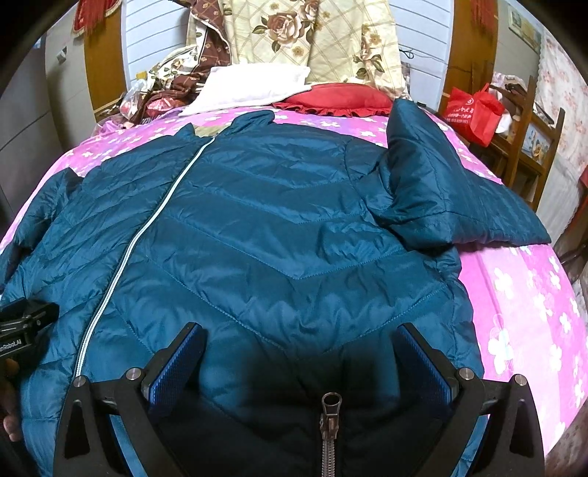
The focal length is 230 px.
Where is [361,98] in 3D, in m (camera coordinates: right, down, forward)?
(0.205, -0.502, 0.550)

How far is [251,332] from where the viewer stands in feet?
0.398

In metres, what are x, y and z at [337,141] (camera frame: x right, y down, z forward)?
(0.061, -0.173, 0.293)

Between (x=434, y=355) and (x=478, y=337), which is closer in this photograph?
(x=434, y=355)

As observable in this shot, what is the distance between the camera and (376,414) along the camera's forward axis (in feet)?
0.309

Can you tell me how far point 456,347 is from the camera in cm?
10.9

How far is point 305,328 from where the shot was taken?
0.125 meters

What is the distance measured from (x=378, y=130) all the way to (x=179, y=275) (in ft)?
1.721

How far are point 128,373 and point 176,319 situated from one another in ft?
0.197

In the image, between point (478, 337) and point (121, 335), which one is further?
point (478, 337)

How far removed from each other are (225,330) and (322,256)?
86 millimetres

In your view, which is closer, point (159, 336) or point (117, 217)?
point (159, 336)

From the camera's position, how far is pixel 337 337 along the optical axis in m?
0.123

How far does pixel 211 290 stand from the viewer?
0.136m

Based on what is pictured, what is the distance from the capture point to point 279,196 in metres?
0.216

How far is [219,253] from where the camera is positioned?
0.523 ft

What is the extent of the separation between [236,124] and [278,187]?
7.72 inches
